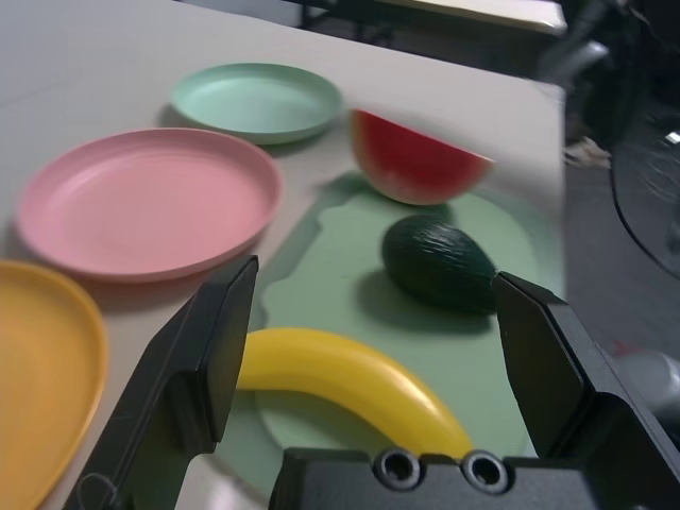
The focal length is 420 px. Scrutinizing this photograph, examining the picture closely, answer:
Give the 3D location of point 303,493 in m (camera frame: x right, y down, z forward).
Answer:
(-0.005, 0.032, 0.057)

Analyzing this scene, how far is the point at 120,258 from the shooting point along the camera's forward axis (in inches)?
12.20

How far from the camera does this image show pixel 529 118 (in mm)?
582

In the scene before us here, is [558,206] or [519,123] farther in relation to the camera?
[519,123]

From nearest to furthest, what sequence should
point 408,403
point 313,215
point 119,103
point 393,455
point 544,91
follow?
point 393,455, point 408,403, point 313,215, point 119,103, point 544,91

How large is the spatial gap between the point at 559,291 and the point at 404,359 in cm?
15.2

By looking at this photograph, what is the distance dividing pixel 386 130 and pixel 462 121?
0.753 feet

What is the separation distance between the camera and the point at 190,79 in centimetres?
50.4

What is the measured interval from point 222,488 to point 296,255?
0.176m

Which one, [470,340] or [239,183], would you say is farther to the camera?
[239,183]

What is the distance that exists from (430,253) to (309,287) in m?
0.092

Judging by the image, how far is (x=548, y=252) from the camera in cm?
37.1

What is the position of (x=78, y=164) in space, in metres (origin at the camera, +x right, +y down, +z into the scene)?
(-0.227, -0.081, 0.365)

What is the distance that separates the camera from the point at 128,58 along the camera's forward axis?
0.568 meters

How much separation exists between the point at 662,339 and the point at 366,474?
1647mm

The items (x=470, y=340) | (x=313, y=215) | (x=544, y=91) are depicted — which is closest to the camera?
(x=470, y=340)

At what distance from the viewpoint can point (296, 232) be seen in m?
0.359

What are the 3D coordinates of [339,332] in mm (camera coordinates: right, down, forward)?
(1, 51, 285)

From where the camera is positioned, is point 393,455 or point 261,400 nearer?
point 393,455

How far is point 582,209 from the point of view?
1.845m

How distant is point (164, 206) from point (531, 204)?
13.87 inches

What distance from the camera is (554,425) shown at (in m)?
0.088

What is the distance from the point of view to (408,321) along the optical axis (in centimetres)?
29.8
